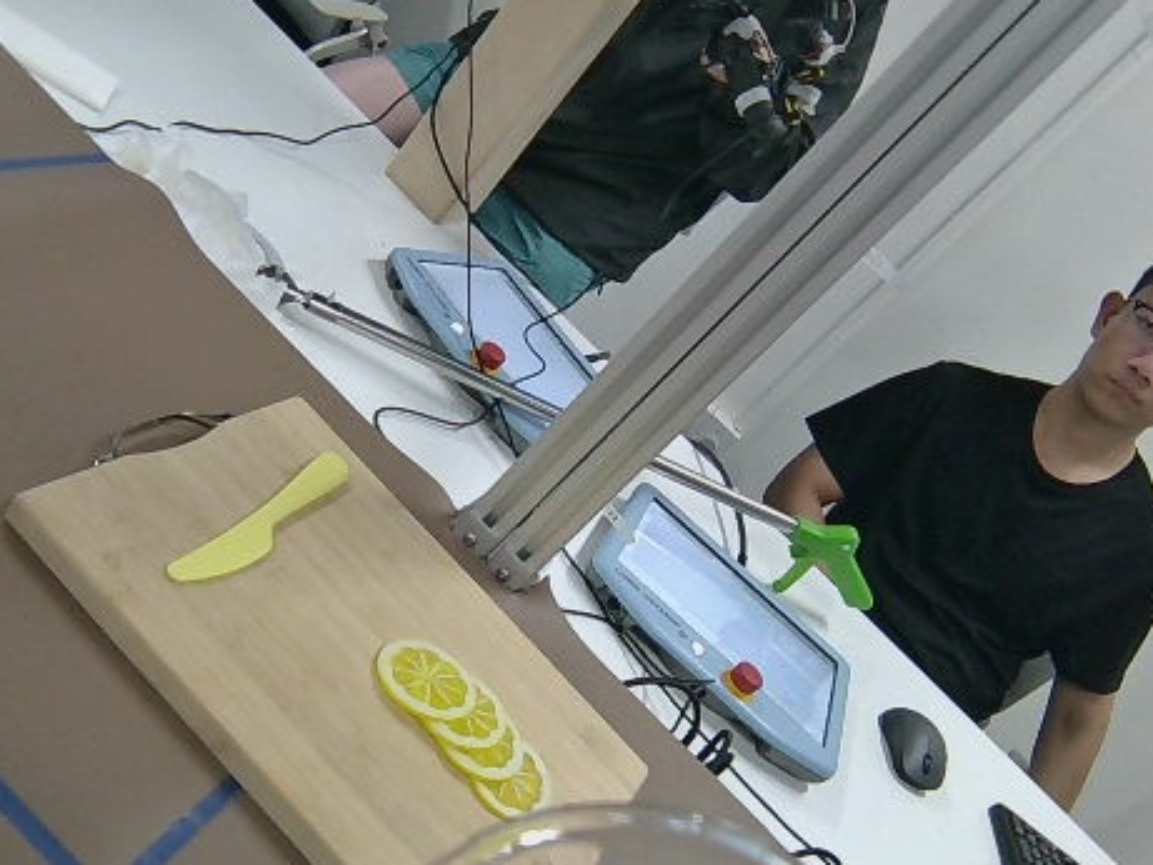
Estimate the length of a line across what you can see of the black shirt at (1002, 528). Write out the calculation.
Real span: about 49.6 cm
Endpoints: (931, 369), (1071, 681)
Span in the image = sqrt((1071 - 931)^2 + (681 - 369)^2) = 342 px
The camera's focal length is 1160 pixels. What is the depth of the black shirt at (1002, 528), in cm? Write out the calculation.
Depth = focal length * real span / span in the image = 1160 * 49.6 / 342 = 168.2 cm
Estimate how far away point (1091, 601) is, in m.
1.61
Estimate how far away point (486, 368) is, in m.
1.16
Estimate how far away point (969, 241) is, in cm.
239.6
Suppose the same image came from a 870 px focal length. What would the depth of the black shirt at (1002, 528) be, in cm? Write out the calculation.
Depth = focal length * real span / span in the image = 870 * 49.6 / 342 = 126.2 cm
